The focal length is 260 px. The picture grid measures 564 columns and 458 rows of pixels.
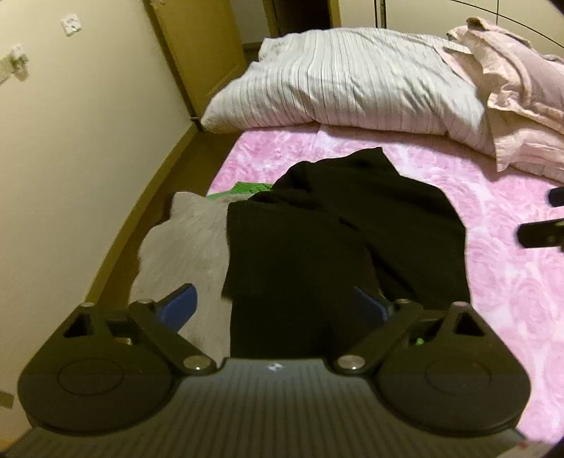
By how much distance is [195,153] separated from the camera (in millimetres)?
1440

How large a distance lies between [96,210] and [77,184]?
0.157 m

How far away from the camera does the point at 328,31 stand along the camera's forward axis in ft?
2.371

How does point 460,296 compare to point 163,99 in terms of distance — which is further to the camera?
point 163,99

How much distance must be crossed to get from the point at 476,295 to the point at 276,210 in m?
0.333

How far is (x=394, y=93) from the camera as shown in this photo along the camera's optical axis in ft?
1.389

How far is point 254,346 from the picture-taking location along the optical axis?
0.187 metres

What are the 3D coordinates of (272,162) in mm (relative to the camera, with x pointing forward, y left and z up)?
(498, 9, 116)

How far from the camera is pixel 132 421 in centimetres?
3.6

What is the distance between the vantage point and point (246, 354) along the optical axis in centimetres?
18.7

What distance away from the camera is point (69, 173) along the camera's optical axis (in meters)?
0.795

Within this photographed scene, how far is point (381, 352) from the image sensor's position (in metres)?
0.063

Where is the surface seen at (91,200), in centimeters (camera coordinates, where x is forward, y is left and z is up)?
(92.7, 80.3, 9.9)

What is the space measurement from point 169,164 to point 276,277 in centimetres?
137.9

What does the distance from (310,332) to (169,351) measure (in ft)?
0.465

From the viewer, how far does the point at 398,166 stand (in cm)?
47.7

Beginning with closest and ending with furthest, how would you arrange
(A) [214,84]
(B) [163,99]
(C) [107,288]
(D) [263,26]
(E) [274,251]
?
(E) [274,251]
(C) [107,288]
(B) [163,99]
(A) [214,84]
(D) [263,26]

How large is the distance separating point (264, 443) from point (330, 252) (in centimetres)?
19.4

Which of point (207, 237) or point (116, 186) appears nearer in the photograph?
point (207, 237)

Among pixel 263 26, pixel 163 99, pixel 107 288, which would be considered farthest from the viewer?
pixel 263 26

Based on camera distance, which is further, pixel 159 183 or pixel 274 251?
pixel 159 183

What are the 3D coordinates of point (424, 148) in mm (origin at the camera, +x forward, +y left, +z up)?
(491, -320, 162)

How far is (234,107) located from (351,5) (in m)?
1.401
